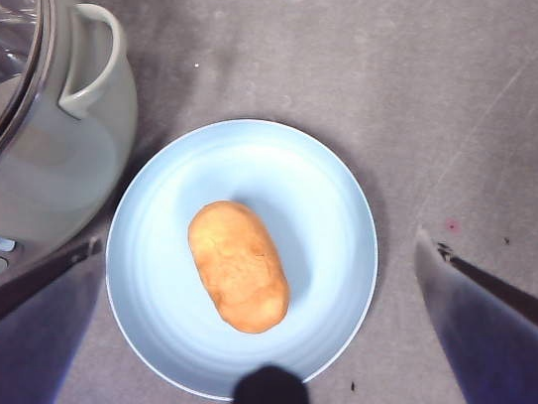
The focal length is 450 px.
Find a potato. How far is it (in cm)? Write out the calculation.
Position in the image: (232, 247)
Endpoints: (215, 202), (264, 330)
Size in the image = sqrt((264 - 215)^2 + (330 - 202)^2) = 137 px
Physical size ≈ 9.0 cm
Distance = focal length * physical size / size in the image = 450 * 9.0 / 137 = 29.6 cm
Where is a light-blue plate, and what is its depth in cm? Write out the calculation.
Position in the image: (268, 166)
Endpoints: (209, 125), (265, 363)
Size in the image = sqrt((265 - 209)^2 + (363 - 125)^2) = 244 px
Physical size ≈ 18.2 cm
Distance = focal length * physical size / size in the image = 450 * 18.2 / 244 = 33.6 cm
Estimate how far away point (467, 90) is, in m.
0.36
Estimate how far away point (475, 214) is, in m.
0.33
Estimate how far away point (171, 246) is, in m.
0.36
